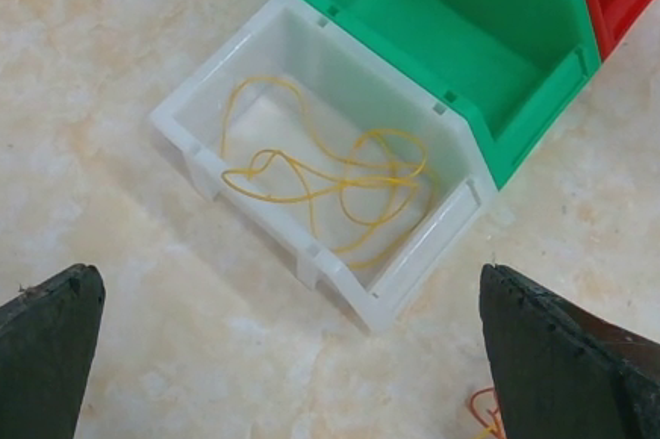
the white bin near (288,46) axial distance ahead of gripper:
10.8 in
